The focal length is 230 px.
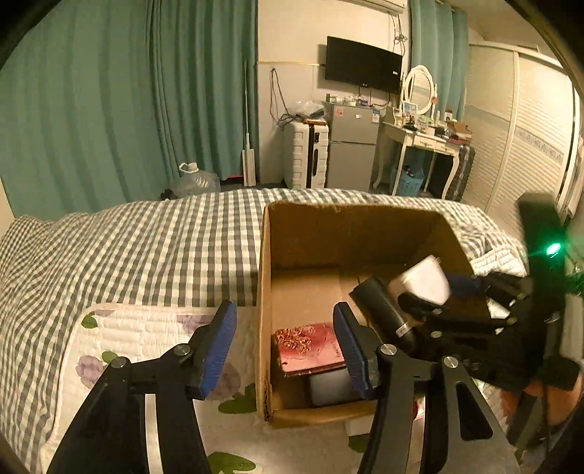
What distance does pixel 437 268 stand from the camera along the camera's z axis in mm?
172

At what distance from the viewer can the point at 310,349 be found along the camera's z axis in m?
0.199

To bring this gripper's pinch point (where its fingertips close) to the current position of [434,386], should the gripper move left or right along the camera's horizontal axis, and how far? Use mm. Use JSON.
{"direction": "right", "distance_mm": 52}

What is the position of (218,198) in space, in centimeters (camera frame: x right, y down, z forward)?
(-12.5, -10.0, 41.6)

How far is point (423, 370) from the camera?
5.9 cm

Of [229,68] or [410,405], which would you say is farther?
[229,68]

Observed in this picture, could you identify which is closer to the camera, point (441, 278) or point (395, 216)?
point (441, 278)

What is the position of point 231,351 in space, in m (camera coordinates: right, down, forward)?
(-0.055, 0.111, 0.223)

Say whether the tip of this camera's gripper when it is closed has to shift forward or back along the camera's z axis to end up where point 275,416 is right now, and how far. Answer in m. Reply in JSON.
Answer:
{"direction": "back", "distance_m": 0.025}

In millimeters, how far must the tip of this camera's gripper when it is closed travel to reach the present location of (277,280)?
155

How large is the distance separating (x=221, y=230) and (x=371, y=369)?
0.315m

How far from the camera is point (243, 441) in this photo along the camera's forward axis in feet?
0.518

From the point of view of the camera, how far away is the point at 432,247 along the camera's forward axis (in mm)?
249

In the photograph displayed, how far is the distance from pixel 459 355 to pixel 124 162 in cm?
170.2

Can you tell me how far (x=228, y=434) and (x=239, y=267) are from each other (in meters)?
0.205

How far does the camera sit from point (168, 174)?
1.889 meters

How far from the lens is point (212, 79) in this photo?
56.75 inches

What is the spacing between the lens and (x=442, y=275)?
0.559 feet

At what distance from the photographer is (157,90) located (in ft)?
4.469

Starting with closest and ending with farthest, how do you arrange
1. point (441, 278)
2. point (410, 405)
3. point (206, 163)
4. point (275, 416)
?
point (410, 405) → point (275, 416) → point (441, 278) → point (206, 163)

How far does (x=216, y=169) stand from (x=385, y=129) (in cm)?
164.7

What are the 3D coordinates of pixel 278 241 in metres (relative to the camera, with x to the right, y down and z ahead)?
(-0.004, -0.010, 0.250)

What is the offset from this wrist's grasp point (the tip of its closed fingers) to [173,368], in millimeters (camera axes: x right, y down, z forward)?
(-36, 5, -70)

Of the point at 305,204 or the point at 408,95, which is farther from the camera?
the point at 408,95

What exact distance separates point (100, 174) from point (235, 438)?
1.374 m

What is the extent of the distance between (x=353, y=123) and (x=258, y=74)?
897mm

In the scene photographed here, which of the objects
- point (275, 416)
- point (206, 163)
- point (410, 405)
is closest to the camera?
point (410, 405)
